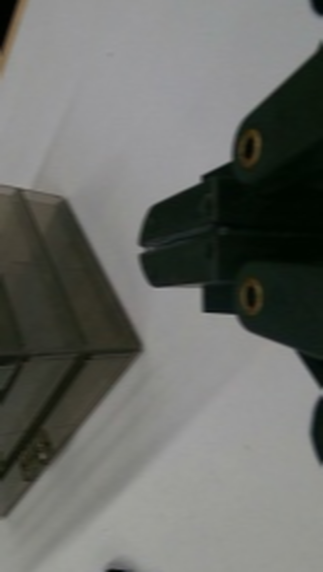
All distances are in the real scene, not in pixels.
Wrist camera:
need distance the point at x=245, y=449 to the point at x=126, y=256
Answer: Around 0.124 metres, point to point.
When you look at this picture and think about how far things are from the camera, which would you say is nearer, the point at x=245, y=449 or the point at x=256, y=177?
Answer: Closer: the point at x=256, y=177
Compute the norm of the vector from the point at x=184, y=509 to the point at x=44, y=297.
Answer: Looks like 0.125 metres.
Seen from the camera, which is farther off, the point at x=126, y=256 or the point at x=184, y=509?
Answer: The point at x=126, y=256 lies farther out.
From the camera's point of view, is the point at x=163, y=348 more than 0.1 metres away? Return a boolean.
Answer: True
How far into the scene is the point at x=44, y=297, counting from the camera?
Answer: Close to 0.228 metres.
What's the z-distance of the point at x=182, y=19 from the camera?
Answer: Around 0.234 metres.
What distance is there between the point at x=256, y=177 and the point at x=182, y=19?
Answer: Looks like 0.206 metres.
